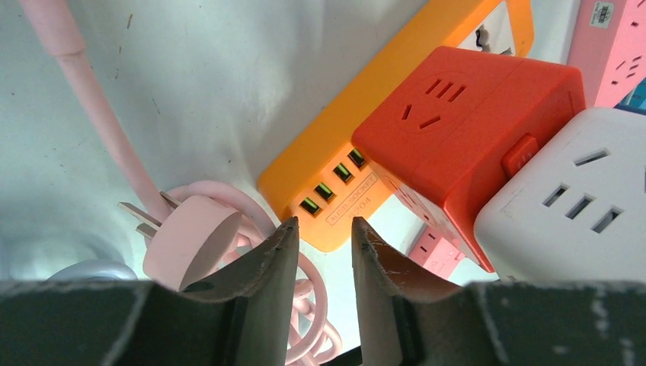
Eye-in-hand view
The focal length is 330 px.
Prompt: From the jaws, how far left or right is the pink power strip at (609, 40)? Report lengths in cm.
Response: Right by 20 cm.

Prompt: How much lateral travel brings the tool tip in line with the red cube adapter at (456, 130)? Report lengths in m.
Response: Right by 0.04 m.

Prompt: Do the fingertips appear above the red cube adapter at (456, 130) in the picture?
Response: Nope.

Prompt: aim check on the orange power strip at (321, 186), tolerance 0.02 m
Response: Yep.

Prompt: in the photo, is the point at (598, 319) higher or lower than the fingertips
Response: Lower.

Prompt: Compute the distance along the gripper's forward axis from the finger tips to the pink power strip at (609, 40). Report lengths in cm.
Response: Approx. 14 cm.

